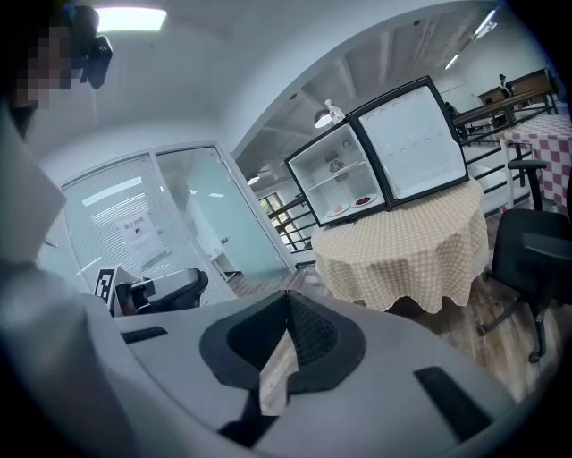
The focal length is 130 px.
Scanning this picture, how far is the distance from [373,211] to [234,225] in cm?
205.0

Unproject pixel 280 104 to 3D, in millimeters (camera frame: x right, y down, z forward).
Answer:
(-90, -1535, 1353)

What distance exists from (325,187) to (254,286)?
91.33 inches

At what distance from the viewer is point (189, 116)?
1496 mm

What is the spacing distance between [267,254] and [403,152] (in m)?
2.067

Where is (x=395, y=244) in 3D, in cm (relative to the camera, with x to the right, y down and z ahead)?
(35.8, 6.0, 37.6)

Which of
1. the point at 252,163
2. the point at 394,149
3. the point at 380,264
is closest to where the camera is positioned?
the point at 380,264

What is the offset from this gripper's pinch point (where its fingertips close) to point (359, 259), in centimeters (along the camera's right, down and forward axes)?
(25.8, 6.3, 32.2)

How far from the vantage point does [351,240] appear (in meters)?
0.569

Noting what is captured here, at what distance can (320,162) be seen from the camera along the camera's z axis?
84.4 cm

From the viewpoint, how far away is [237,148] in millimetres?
1900

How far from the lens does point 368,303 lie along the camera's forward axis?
432 mm

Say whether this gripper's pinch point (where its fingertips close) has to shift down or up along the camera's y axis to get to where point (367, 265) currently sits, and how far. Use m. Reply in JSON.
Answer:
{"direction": "down", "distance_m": 0.075}

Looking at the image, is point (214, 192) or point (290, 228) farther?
point (290, 228)

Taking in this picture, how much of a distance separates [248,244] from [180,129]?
211.2cm

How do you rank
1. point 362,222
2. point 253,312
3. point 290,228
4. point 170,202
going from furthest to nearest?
point 290,228 > point 170,202 > point 362,222 > point 253,312

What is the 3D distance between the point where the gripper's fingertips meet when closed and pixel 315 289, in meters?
1.585

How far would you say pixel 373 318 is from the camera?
5.9 centimetres

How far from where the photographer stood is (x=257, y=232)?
6.776ft

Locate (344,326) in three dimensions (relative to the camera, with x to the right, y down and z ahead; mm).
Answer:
(29, 50, 56)

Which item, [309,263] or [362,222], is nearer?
[362,222]

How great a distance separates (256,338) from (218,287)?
159.4 cm

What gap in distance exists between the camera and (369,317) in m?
0.060

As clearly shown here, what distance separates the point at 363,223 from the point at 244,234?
1.905 m

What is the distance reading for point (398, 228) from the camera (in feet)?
1.407

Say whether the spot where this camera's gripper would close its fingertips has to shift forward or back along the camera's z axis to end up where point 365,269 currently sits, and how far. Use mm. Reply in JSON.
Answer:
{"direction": "forward", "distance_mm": 298}

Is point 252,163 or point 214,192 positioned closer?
point 214,192
